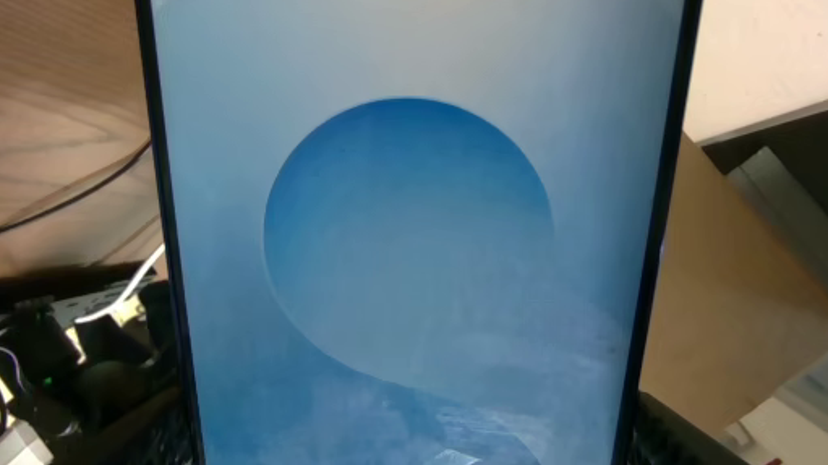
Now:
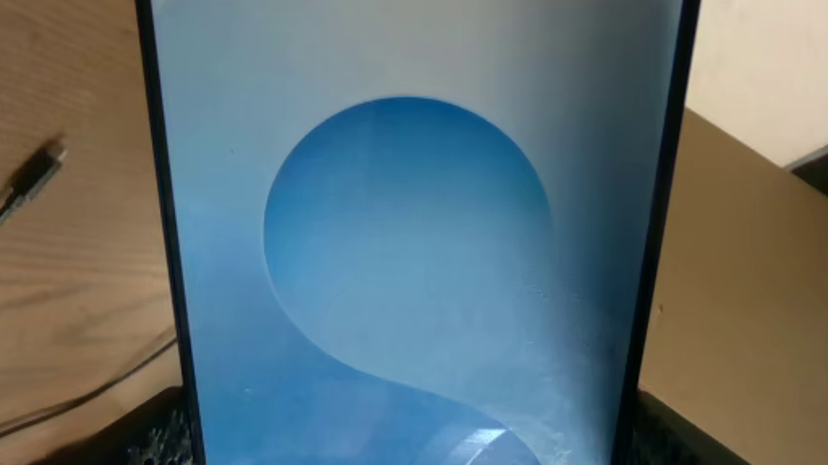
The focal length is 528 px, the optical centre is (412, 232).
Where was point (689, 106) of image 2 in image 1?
hidden
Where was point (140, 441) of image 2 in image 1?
on the gripper
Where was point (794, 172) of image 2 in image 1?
[704, 149]
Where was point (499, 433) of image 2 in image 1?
moved
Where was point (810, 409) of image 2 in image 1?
[662, 354]
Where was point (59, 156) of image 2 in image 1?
out of view
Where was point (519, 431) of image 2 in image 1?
moved
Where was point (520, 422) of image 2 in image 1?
moved
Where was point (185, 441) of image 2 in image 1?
on the gripper
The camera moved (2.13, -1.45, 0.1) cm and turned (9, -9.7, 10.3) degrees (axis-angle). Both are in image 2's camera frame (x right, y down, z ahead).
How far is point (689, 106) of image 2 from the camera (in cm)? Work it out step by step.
Same point in image 1: hidden, so can't triangulate
Depth ≈ 88.1 cm
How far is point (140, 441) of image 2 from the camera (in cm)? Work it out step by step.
Same point in image 1: it moves with the camera, so can't triangulate
Depth ≈ 7.5 cm
